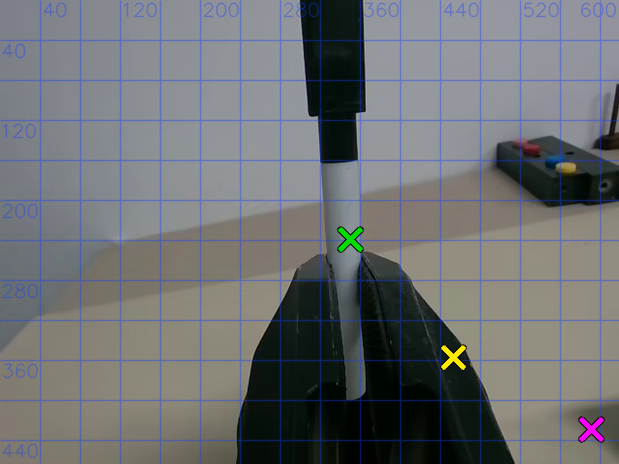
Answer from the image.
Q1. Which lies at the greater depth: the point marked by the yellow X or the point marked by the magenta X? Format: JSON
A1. {"estimate": "point marked by the magenta X"}

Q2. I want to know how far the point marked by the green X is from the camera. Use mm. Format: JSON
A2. {"estimate_mm": 91}

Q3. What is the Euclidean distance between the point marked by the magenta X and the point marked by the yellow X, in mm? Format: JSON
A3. {"estimate_mm": 220}

